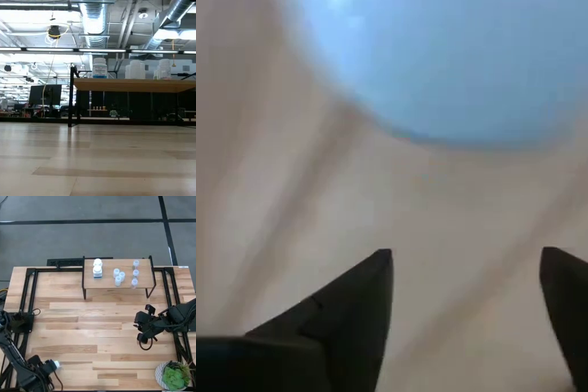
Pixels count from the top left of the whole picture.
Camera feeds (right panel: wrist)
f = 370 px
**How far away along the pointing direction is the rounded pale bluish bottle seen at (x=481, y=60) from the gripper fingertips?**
Something like 3.4 cm.

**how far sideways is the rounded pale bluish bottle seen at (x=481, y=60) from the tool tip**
Should be 0.6 cm to the right.

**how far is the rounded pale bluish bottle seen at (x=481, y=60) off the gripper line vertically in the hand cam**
5.7 cm up in the wrist view.

